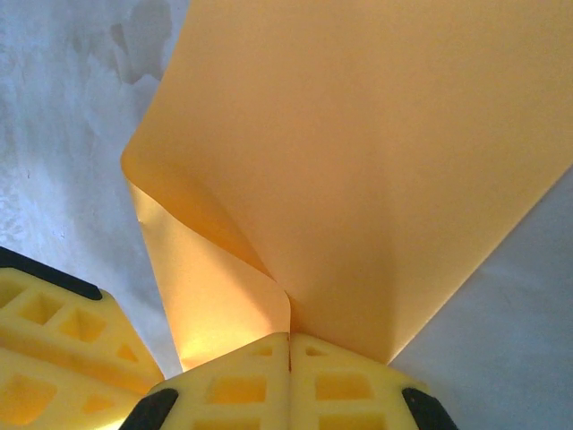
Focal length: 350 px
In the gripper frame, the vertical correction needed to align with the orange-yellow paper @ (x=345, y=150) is 0.053 m up.
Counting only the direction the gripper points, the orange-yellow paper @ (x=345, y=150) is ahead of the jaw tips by 0.006 m.
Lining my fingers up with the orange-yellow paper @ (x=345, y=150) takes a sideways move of 0.012 m to the right.
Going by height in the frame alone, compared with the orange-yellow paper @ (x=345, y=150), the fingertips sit lower.
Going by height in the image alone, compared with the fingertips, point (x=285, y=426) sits lower.
